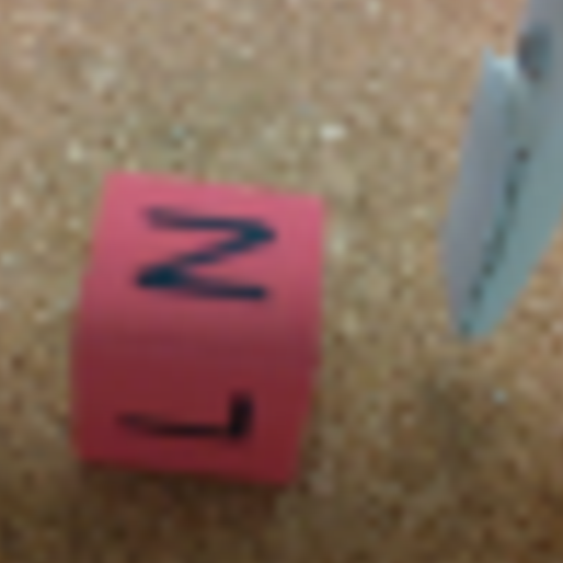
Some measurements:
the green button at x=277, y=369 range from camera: not in this picture
pink cube position in the image: x=201, y=327
